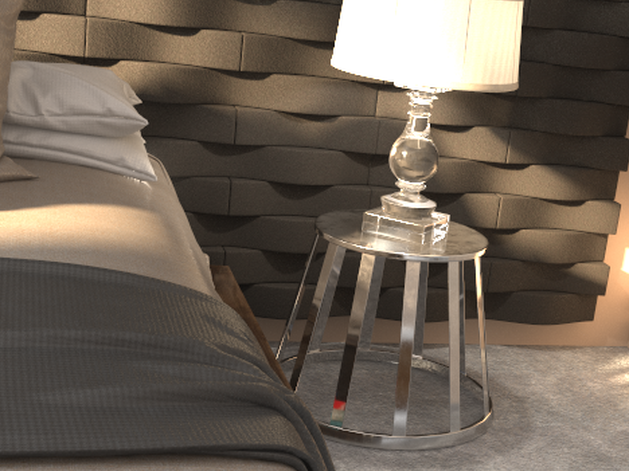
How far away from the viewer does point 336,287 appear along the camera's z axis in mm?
3459

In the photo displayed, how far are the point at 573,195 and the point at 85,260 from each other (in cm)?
189

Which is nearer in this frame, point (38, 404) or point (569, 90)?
point (38, 404)

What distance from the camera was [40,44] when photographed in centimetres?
309

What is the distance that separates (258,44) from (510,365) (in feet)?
3.95

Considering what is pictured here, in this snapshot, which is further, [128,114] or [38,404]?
[128,114]

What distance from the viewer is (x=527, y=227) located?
139 inches

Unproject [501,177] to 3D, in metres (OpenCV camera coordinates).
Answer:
(0.56, -0.17, 3.49)

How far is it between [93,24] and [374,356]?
1.20m

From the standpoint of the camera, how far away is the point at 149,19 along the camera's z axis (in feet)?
10.2

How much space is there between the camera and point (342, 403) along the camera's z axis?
2866 mm

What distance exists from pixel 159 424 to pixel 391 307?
2.11 meters

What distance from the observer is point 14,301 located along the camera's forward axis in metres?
1.72

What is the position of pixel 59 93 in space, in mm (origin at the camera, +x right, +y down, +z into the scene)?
(-561, -315, 2699)

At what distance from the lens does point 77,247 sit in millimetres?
2094

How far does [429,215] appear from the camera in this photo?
9.73 ft

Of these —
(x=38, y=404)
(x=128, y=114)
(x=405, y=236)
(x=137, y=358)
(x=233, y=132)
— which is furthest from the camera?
(x=233, y=132)

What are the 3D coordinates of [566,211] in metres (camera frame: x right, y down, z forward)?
(0.77, -0.07, 3.56)

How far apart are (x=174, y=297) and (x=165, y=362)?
31 centimetres

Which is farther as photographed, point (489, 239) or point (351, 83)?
point (489, 239)

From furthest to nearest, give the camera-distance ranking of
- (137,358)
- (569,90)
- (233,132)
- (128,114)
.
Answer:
(569,90)
(233,132)
(128,114)
(137,358)

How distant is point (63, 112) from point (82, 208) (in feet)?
1.39

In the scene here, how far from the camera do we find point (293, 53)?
10.6 feet
